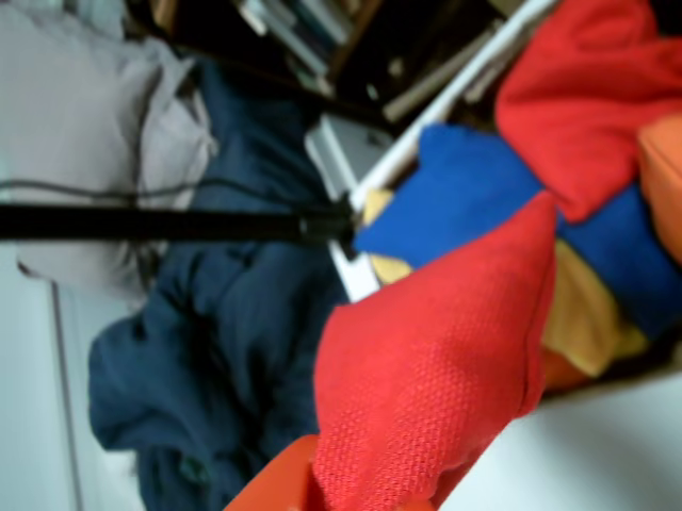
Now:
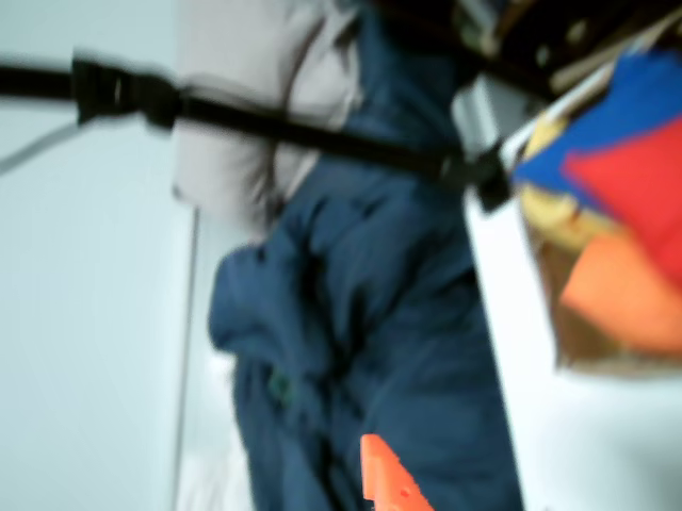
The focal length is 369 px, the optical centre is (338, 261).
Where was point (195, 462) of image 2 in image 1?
out of view
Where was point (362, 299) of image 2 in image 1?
[260, 355]
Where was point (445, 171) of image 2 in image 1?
[304, 230]
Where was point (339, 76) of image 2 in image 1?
[189, 125]
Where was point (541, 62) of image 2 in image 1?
[373, 96]
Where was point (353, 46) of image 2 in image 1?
[197, 95]
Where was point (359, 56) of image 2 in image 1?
[206, 105]
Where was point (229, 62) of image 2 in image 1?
[57, 125]
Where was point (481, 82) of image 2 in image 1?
[325, 122]
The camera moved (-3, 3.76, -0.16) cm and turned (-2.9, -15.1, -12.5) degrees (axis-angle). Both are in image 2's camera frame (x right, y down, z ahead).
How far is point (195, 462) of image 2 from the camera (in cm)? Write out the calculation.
Same point in image 1: out of view, so can't triangulate
Estimated depth: about 112.6 cm
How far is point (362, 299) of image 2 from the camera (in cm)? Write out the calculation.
Same point in image 1: (260, 355)
Lens distortion: small
With the camera's turn undone = (260, 355) rotated by (2.9, 15.1, 12.5) degrees = (342, 325)
Parallax in y = 325 - 299 = 26 px
Pixels from centre = 325 - 261 = 64 px
Depth = (focal length * move down - pixels from centre * move ahead) / parallax = (369 * 3.76 - 64 * (-0.16)) / 26 = (1387.44 - (-10.24)) / 26 = 1397.68 / 26 = 53.8 cm
